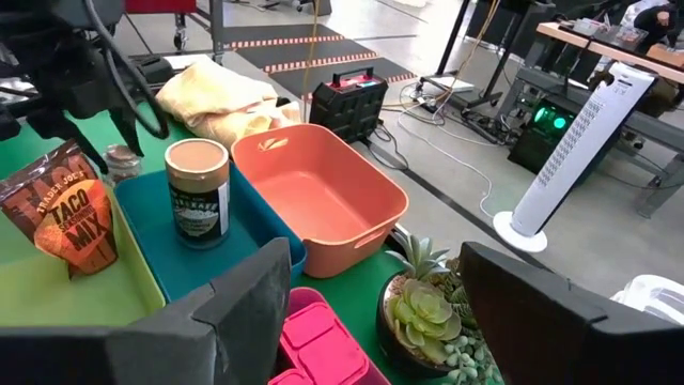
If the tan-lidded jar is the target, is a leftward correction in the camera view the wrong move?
no
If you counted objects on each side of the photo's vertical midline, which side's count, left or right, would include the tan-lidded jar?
left
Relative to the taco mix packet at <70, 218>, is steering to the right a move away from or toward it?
away from
